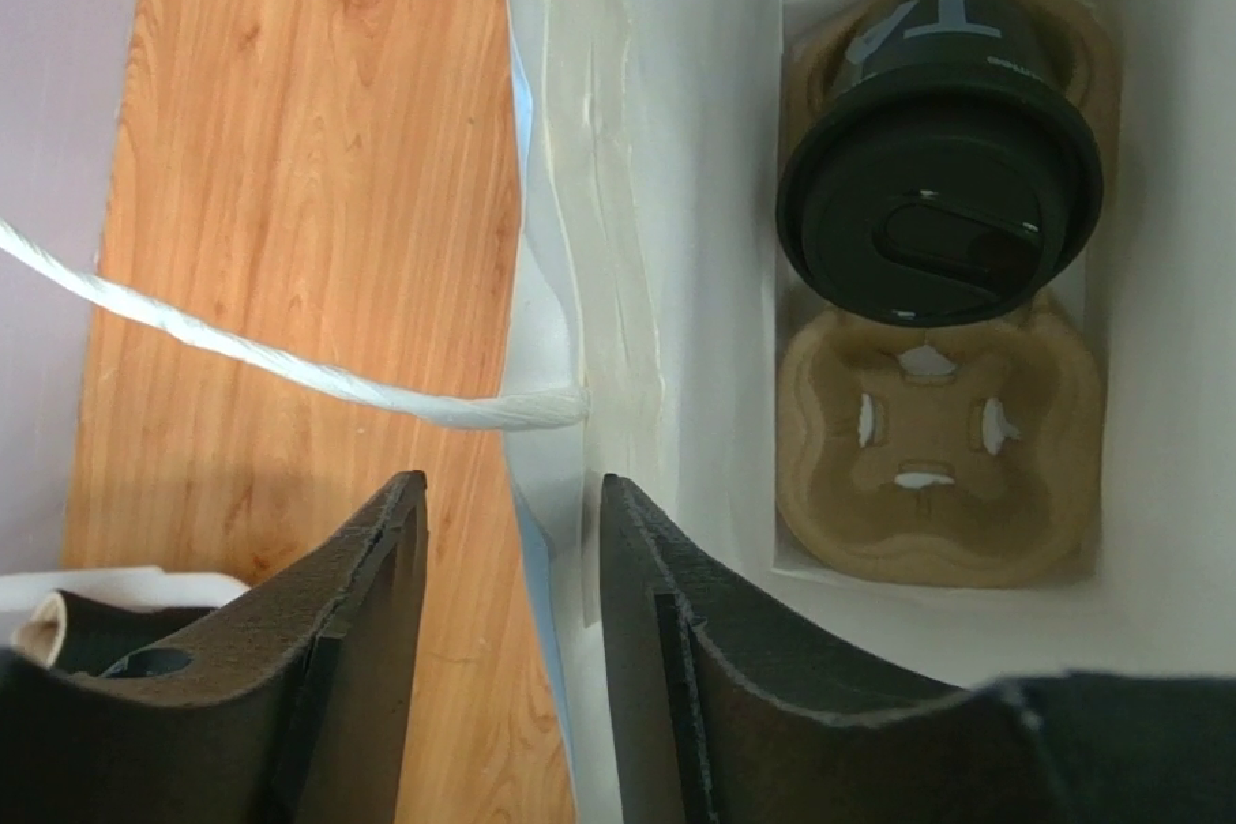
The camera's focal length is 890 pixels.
Q1. How much is the width of the takeout coffee (inches)? A rough figure will do.
A1. 3 inches

Q2. distance camera the takeout coffee
Use inches. A rough figure will do.
A2. 10 inches

Q3. For the white paper bag and the cardboard carrier, whose distance to the camera is larger?
A3. the cardboard carrier

